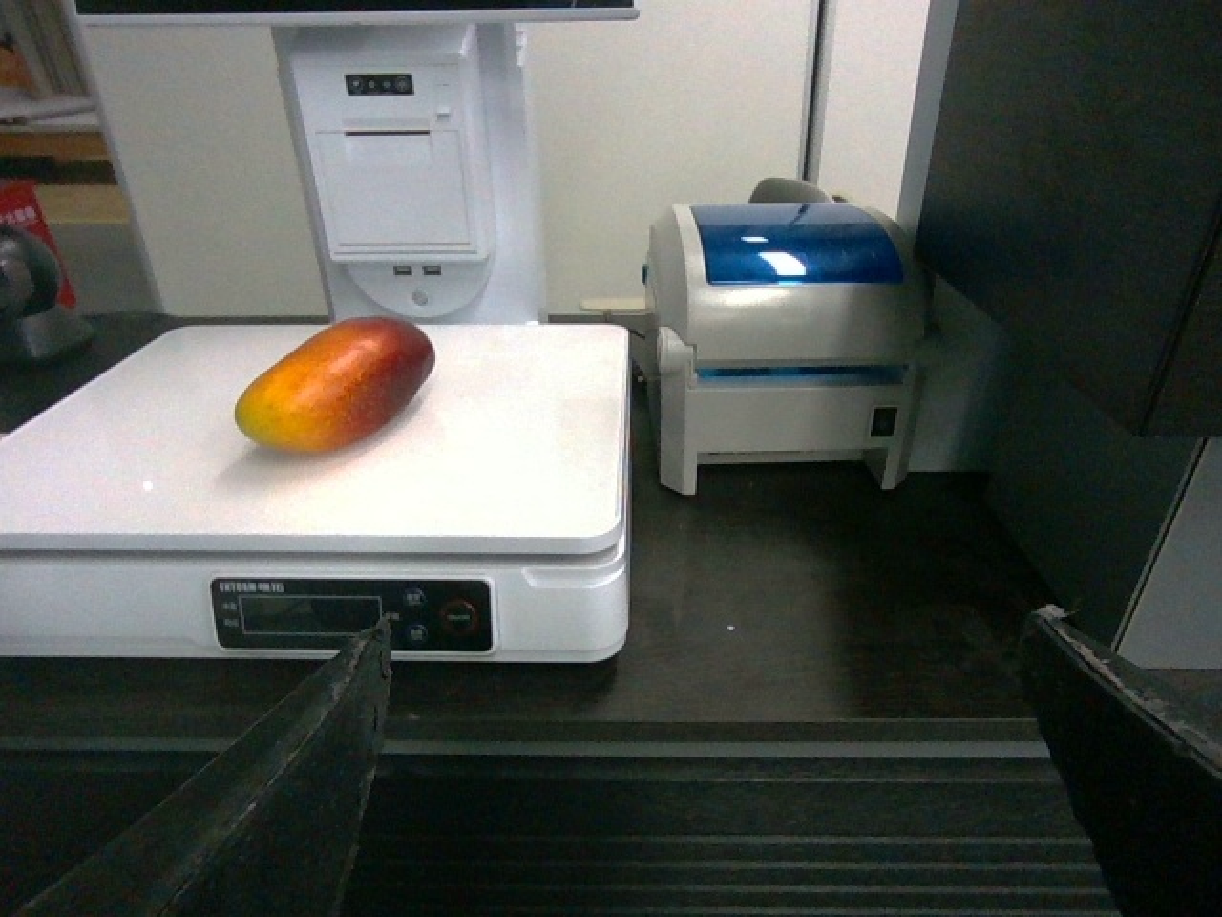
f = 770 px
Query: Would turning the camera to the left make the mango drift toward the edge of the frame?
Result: no
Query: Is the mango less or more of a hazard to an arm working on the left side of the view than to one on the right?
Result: more
